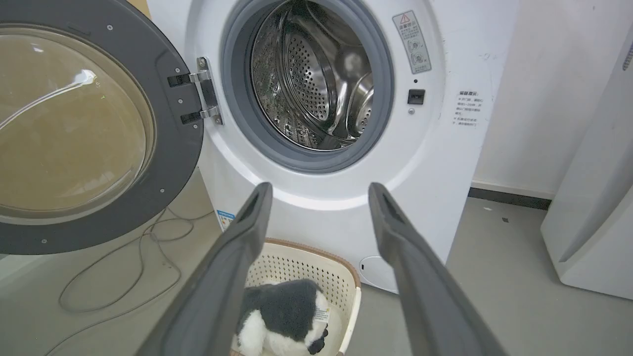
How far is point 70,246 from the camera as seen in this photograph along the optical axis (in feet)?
1.480

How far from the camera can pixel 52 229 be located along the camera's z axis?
0.425 metres

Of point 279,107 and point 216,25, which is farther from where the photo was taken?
point 279,107

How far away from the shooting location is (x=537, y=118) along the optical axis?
2.270 ft

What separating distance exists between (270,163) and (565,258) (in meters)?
0.752

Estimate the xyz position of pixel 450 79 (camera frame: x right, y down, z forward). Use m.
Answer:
(0.174, -0.126, 0.312)

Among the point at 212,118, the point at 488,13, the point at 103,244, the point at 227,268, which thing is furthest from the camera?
the point at 103,244

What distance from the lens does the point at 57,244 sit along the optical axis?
0.435 meters

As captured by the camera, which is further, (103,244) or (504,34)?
(103,244)

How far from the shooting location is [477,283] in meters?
0.609

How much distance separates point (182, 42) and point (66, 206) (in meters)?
0.365

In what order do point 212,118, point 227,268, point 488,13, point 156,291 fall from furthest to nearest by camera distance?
point 156,291, point 212,118, point 488,13, point 227,268

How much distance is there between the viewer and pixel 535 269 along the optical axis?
625 mm

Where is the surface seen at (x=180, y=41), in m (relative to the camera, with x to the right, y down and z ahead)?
(-0.264, -0.262, 0.464)

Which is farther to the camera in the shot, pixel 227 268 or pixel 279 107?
pixel 279 107

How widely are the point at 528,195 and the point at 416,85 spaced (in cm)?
75.9

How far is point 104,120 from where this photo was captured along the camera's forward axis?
392mm

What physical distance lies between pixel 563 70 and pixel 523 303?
610 millimetres

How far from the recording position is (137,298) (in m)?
0.636

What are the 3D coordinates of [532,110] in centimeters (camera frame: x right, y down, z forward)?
(63.0, -19.4, 68.7)

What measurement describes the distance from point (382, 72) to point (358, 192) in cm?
22.4

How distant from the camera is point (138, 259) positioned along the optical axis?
2.479 ft

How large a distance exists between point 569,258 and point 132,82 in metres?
0.991
